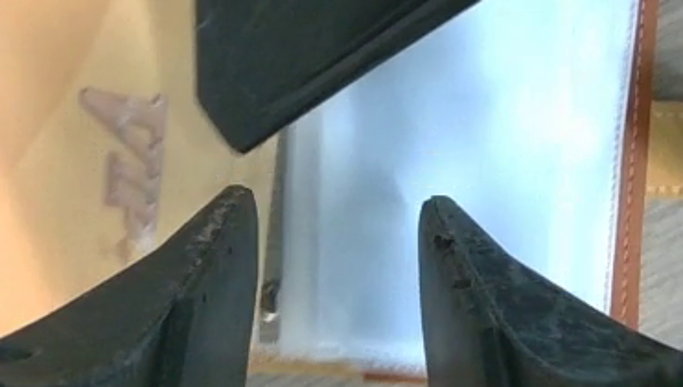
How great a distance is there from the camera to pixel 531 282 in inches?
4.00

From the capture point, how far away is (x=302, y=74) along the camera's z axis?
0.380 feet

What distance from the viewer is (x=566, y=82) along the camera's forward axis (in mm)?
159

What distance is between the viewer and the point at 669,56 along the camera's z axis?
17.1 centimetres

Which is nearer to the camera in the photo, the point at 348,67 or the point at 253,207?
the point at 348,67

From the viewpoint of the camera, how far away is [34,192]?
0.150 metres

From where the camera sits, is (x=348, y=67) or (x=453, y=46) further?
(x=453, y=46)

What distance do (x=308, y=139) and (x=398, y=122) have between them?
1.8 cm

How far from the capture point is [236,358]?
124 millimetres

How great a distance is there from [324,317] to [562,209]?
0.054 metres

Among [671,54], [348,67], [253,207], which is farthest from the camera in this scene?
[671,54]

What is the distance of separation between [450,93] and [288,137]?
0.033m

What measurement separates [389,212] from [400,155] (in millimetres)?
12

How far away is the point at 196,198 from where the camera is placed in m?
0.151

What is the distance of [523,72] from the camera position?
6.20 inches

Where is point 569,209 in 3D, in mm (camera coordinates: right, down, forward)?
(47, 3, 166)

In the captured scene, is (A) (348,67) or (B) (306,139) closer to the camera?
(A) (348,67)

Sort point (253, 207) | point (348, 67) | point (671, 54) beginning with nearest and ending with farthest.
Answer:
point (348, 67) → point (253, 207) → point (671, 54)

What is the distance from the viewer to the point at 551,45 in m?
0.157

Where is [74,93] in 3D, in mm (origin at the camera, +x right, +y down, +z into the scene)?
(-49, -19, 146)

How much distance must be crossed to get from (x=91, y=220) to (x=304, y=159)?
42 millimetres

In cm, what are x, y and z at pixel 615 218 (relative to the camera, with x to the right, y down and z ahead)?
(5.9, 0.5, 17.1)
